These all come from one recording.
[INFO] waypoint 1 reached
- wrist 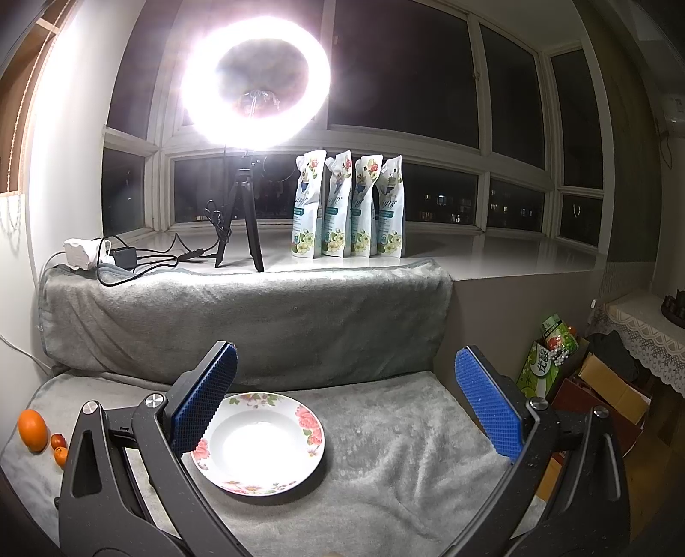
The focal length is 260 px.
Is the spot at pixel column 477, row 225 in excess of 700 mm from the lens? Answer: yes
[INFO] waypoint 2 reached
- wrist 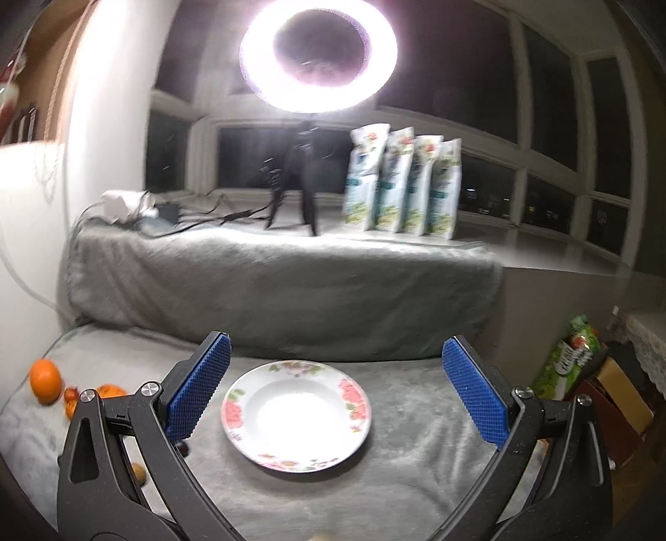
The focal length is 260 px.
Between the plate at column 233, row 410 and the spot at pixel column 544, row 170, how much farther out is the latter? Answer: The gap is 787 mm.
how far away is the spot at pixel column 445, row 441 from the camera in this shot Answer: Around 245 mm.
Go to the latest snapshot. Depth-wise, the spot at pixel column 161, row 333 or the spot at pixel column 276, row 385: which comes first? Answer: Closer: the spot at pixel column 276, row 385
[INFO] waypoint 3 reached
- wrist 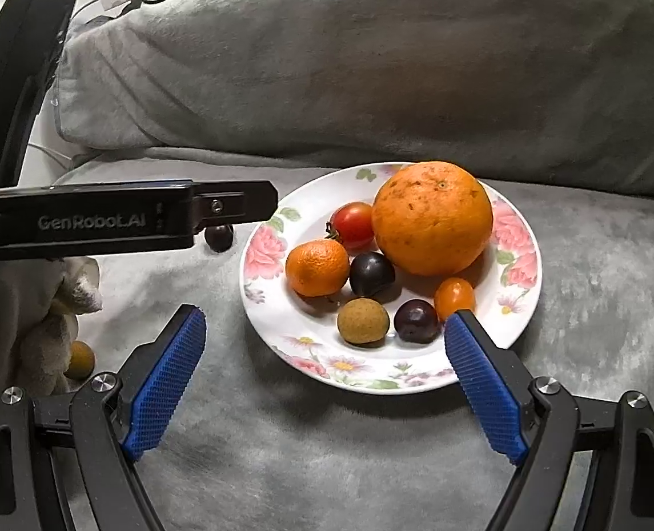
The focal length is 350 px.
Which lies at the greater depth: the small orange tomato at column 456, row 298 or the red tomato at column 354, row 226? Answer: The red tomato is the farther one.
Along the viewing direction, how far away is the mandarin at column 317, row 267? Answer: I'd say 195 mm.
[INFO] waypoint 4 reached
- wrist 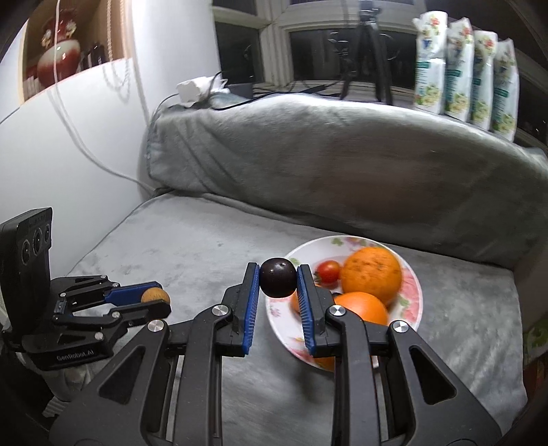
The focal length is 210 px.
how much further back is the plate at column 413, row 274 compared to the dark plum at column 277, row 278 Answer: 94 mm, approximately.
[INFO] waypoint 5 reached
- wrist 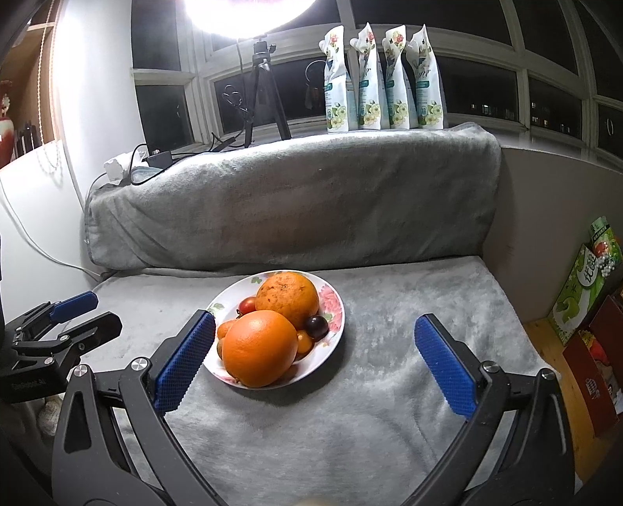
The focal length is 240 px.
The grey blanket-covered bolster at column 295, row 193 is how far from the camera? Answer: Looks like 313 mm.
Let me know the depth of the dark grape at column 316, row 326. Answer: Somewhere near 250 mm.
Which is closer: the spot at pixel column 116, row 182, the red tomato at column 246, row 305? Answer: The red tomato at column 246, row 305.
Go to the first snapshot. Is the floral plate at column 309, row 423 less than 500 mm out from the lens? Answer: yes
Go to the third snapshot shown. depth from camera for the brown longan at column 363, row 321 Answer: 180 mm.
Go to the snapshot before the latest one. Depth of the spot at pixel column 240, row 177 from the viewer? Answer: 364 mm or so.
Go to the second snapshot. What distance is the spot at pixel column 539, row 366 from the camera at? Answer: 492 mm, roughly.
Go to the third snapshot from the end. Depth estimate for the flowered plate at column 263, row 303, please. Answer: Its depth is about 192 mm.
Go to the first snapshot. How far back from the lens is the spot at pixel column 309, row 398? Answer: Approximately 395 mm.
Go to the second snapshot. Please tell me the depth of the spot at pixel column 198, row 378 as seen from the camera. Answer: 78 mm.
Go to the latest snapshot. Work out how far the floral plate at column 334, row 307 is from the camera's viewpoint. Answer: Roughly 273 mm from the viewpoint.
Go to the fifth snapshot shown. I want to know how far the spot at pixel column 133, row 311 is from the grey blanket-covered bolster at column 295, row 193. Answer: 360 mm
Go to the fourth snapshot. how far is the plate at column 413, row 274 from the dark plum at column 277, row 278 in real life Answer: It comes to 193 mm.
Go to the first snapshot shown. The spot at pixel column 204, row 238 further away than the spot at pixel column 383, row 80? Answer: no
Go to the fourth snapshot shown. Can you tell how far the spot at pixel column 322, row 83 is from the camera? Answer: 882 mm.
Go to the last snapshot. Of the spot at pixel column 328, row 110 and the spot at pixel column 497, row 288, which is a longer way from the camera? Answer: The spot at pixel column 328, row 110, by depth.
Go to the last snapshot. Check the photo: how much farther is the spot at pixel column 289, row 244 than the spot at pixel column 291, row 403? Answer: 156 mm more distance.
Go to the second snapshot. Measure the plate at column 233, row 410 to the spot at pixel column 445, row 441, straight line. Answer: It's about 269 mm.
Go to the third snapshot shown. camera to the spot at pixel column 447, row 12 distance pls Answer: I'd estimate 190 mm.
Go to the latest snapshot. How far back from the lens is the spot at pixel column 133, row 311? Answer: 346 mm from the camera.
